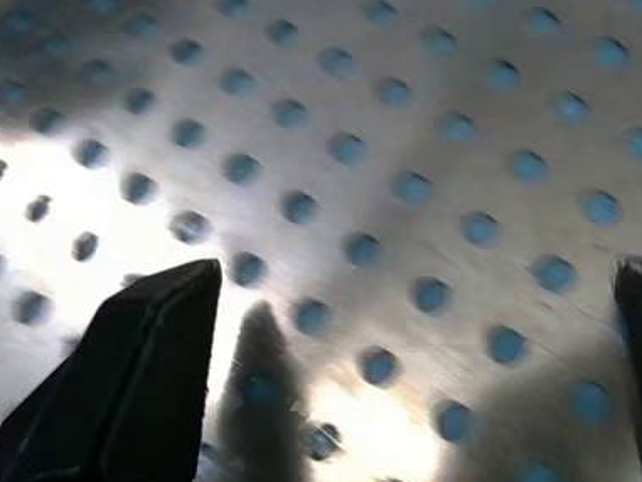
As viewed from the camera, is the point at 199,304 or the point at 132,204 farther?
the point at 132,204

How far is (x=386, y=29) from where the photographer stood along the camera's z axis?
0.143m

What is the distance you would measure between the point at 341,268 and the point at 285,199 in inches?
0.74

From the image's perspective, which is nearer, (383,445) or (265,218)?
(383,445)

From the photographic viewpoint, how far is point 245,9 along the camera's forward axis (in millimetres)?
151

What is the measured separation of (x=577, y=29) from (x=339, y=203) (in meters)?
0.062

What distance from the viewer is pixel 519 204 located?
0.121 meters

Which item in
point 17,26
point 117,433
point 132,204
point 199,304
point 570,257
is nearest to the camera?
point 117,433

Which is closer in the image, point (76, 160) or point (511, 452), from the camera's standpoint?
point (511, 452)

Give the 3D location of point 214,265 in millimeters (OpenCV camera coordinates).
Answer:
(-15, 4, 96)

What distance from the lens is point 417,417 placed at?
0.358 ft

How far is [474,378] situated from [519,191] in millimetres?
36

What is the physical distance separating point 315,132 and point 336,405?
0.055 meters

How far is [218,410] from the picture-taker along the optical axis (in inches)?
4.53

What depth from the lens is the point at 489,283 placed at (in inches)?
4.56

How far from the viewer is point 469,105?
131 mm

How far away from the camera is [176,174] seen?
0.451 feet

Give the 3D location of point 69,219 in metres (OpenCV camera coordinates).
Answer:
(-0.051, -0.004, 0.138)

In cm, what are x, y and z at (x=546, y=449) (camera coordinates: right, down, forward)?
(3.6, 3.3, 10.4)

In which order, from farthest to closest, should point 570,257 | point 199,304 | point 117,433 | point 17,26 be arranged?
point 17,26
point 570,257
point 199,304
point 117,433

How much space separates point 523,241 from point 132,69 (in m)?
0.093

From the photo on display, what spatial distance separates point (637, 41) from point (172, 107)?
98 mm

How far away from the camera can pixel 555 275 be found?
0.376 feet
